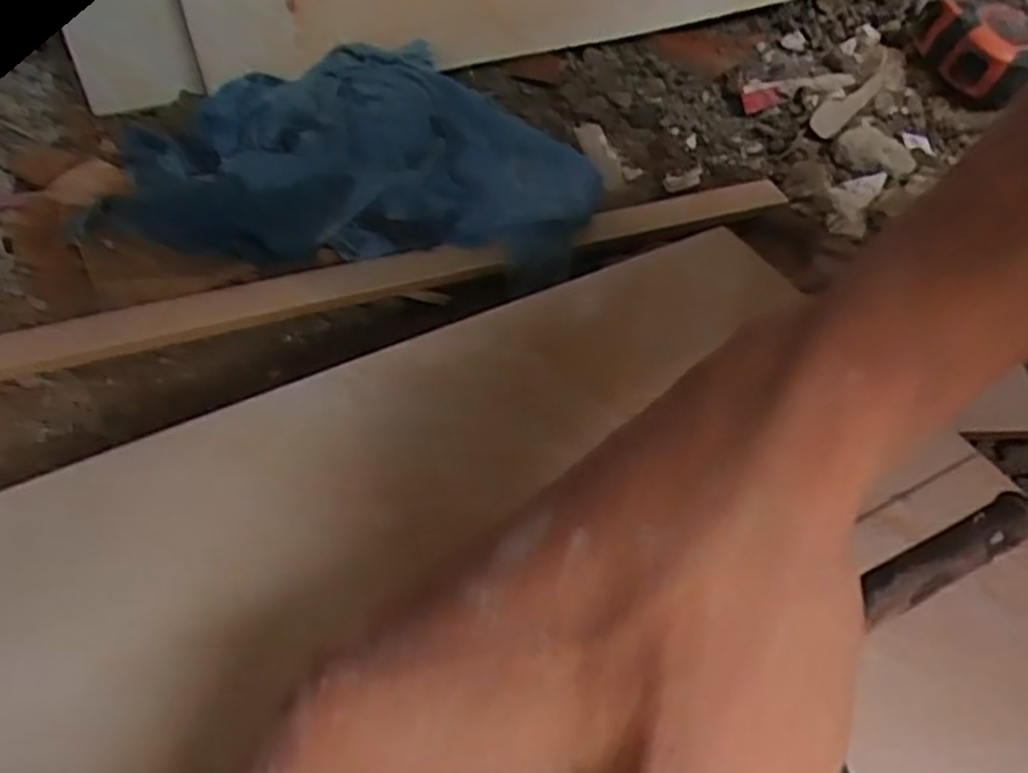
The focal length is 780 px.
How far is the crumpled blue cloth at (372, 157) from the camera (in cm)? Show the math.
Edges: (122, 147), (596, 167)
Physical size ≈ 26.6 cm
Apparent size = √((596 - 122)² + (167 - 147)²) = 474 px
Distance from the camera = focal length × physical size / apparent size = 780 × 26.6 / 474 = 43.8 cm
